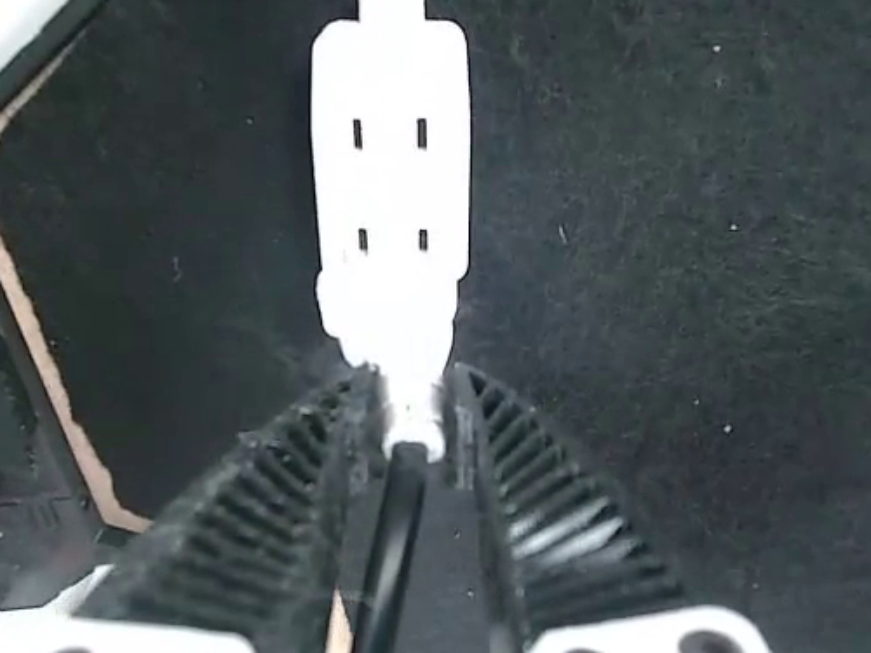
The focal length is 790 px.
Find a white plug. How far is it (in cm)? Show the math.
Location: (389, 80)
Opposite edges: (317, 219), (467, 219)
Span in pixels = 467 - 317 = 150 px
Actual span ≈ 2.7 cm
Distance = focal length × actual span / span in pixels = 790 × 2.7 / 150 = 14.2 cm
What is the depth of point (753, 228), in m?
0.167
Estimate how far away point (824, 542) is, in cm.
20.2
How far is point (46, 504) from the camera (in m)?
0.196
